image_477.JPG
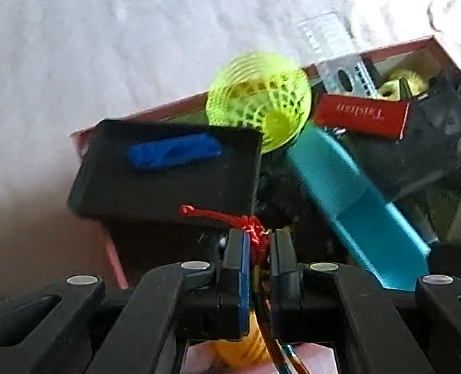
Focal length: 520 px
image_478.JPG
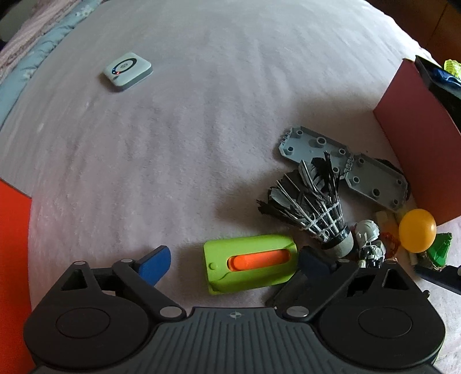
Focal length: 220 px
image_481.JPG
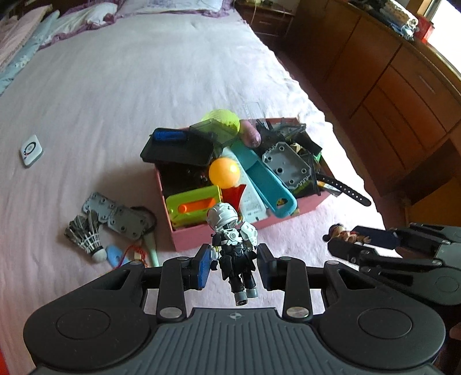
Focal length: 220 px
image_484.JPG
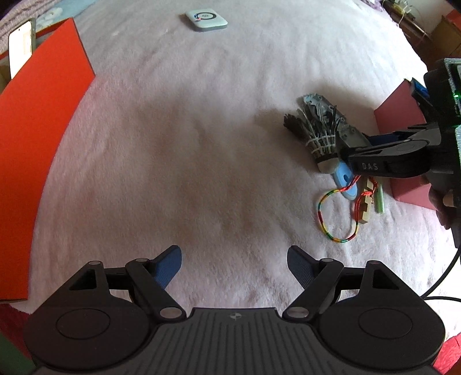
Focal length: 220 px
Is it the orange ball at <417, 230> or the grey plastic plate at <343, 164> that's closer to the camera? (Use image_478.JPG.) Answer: The orange ball.
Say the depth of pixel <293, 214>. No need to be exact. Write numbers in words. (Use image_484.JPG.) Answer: Two hundred fifteen millimetres.
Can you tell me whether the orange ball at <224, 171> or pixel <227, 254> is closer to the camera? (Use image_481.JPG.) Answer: Pixel <227, 254>.
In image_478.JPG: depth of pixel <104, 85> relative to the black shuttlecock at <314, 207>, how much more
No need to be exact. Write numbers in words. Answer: One hundred six millimetres.
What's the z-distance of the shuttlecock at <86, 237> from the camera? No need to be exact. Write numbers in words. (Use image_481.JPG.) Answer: Two hundred sixty-nine millimetres.
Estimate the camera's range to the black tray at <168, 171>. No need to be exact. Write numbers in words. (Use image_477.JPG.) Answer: Two hundred seventy-seven millimetres.
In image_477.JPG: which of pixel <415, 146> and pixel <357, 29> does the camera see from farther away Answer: Pixel <357, 29>.
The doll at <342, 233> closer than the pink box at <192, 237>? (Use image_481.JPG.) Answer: Yep.
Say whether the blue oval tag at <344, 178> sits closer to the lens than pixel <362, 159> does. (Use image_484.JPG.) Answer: Nope.
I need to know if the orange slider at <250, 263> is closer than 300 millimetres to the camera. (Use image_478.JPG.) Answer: Yep.
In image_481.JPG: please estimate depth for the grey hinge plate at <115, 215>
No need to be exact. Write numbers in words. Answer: Three hundred fourteen millimetres.
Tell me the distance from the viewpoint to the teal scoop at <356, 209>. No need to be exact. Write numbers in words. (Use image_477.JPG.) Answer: Two hundred eighty-four millimetres.
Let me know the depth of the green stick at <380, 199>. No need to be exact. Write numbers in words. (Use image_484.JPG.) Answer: Two hundred thirty-four millimetres.
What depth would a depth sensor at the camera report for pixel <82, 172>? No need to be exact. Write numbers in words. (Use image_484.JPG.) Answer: One hundred ninety-five millimetres.
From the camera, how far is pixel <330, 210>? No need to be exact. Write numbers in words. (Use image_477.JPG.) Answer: Two hundred eighty-eight millimetres.
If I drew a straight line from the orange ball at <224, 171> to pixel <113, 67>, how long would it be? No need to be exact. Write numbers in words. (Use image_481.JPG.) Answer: Six hundred thirteen millimetres.
